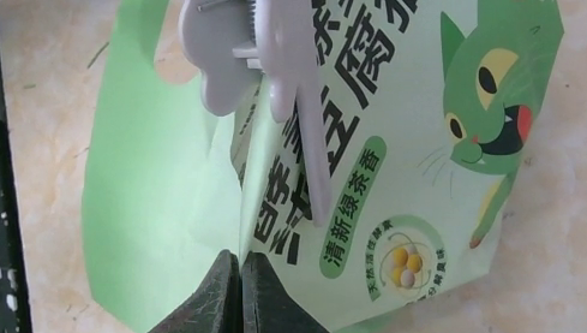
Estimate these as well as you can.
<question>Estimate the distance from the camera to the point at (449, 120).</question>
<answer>22.4 cm</answer>
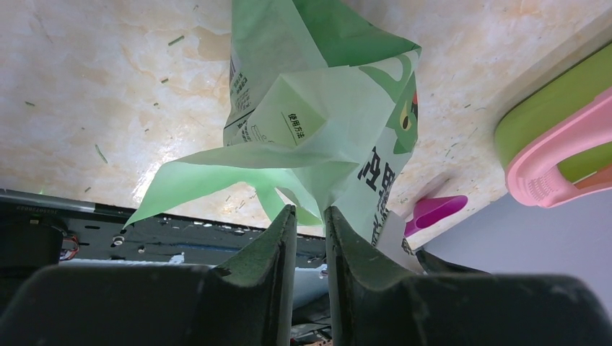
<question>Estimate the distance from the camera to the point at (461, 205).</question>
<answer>58.5 cm</answer>
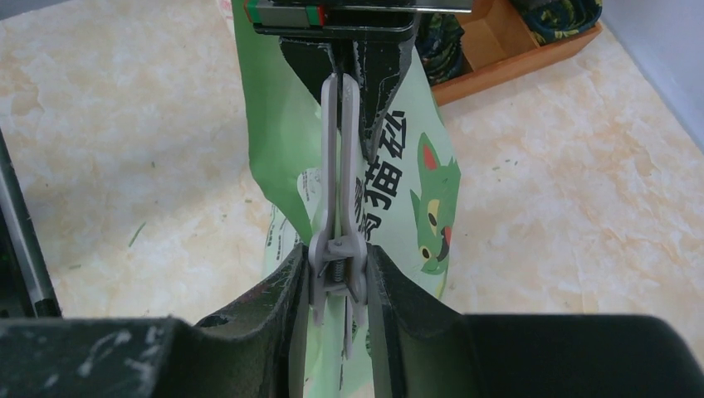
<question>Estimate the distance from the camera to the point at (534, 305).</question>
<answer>36.6 cm</answer>
